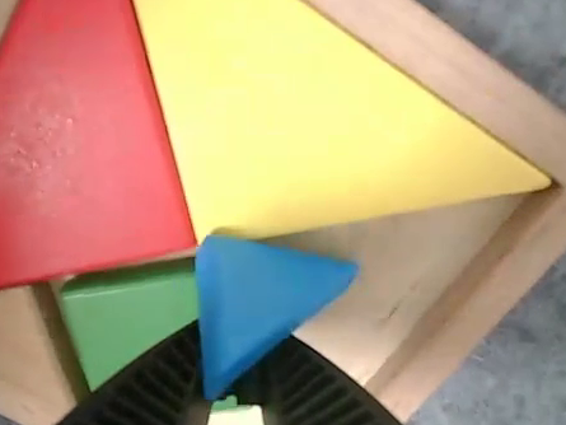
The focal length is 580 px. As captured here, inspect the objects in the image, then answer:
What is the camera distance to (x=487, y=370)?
14.1 cm

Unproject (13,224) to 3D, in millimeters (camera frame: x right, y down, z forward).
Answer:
(-58, 3, 123)

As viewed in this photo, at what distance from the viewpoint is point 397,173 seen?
11.8cm

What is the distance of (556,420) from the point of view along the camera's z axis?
0.146m

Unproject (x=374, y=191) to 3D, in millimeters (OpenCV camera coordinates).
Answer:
(19, -4, 120)

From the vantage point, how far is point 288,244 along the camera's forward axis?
12.9 centimetres

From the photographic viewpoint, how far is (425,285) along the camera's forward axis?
131 mm

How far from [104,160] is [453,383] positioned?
0.319ft

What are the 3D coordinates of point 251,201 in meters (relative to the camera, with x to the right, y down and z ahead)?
(-0.007, -0.002, 0.122)

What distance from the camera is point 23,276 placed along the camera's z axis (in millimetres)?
126

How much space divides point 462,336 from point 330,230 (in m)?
0.037

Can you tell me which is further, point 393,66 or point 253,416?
point 253,416

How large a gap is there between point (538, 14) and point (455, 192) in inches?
1.46

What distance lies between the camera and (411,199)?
120 mm

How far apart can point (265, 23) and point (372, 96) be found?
0.97 inches

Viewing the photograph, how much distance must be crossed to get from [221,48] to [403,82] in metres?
0.035

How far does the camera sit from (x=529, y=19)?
0.115 metres

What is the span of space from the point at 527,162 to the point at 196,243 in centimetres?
6.9

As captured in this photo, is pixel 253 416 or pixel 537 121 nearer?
pixel 537 121

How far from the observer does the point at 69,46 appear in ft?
0.365
